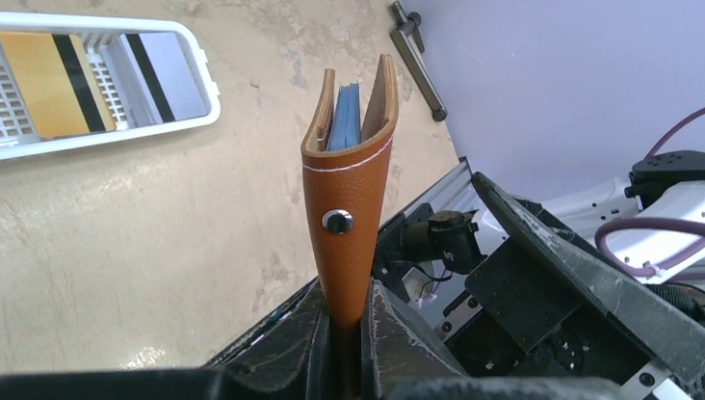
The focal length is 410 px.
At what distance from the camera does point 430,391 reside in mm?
31

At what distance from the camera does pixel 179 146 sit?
0.45m

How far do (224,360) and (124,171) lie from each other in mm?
217

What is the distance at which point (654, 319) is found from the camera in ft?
0.53

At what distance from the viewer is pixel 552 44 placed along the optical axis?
690mm

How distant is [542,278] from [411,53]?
2.157 feet

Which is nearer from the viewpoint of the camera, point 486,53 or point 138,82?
point 138,82

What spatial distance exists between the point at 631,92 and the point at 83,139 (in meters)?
0.74

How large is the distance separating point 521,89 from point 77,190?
2.287 feet

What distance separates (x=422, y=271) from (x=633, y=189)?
34.7cm

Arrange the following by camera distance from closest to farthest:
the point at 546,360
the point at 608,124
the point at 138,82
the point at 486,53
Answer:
the point at 546,360, the point at 138,82, the point at 608,124, the point at 486,53

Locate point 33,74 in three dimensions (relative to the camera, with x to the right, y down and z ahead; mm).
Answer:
(-252, -99, 341)

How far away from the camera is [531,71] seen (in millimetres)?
730

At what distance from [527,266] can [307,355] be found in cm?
16.1

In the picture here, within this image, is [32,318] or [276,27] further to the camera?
[276,27]

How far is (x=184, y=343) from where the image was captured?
1.364 ft

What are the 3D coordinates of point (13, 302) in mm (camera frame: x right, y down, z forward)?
(-265, 80, 332)

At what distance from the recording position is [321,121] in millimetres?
99

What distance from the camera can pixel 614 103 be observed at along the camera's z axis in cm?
66.5

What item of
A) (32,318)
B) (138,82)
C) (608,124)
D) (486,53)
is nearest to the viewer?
(32,318)

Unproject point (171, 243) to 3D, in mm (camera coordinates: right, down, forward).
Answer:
(-182, 44, 426)

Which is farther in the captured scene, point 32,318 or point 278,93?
point 278,93

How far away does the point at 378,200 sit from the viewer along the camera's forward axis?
0.309ft
